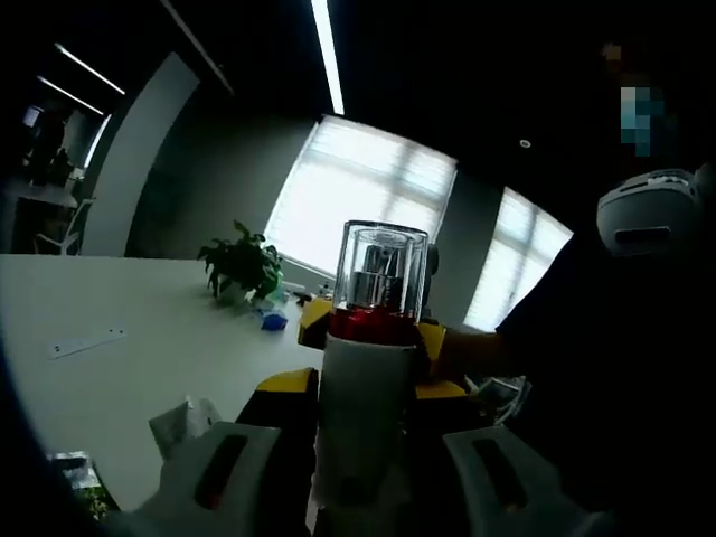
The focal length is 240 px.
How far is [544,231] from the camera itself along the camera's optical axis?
2.477 m

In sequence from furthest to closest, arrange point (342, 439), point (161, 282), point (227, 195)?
point (227, 195)
point (161, 282)
point (342, 439)

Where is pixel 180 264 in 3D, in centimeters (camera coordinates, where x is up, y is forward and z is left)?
(2.4, 110.2, 108.1)

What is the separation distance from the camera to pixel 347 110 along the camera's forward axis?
8.051 feet

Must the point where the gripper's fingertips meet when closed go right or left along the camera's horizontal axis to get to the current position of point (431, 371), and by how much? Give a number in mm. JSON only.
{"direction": "right", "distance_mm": 32}

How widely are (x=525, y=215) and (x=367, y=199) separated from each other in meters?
2.045

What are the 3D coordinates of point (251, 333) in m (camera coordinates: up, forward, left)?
(-0.240, 0.779, 0.411)

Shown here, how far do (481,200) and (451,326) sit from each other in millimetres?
1508

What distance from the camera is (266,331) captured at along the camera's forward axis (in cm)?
86.1

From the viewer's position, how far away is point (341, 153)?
2.540 m

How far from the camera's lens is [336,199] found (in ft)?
8.314

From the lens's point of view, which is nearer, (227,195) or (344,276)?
(344,276)

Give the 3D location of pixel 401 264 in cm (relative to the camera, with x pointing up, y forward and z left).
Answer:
(0.2, 9.7, -1.6)

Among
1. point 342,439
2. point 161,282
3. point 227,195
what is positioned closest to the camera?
point 342,439

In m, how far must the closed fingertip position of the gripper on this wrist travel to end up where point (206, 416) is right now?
0.418

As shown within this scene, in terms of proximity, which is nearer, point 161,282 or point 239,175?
point 161,282

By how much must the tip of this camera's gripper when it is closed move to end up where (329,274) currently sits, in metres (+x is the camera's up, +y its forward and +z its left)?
(-0.014, 2.378, 0.354)

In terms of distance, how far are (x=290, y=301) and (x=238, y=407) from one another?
109.4 cm

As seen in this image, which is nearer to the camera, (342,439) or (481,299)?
(342,439)

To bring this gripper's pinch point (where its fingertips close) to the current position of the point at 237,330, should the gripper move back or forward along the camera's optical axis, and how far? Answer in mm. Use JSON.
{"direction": "forward", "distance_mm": 625}

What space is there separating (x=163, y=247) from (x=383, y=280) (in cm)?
363.6

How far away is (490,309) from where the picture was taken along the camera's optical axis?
248.5 centimetres

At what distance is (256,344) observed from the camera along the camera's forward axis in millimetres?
729

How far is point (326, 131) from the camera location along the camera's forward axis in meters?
2.546

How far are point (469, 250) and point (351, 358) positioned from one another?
269.1 centimetres

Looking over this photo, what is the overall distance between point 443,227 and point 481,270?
66.6 centimetres

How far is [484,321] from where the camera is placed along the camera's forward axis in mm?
2483
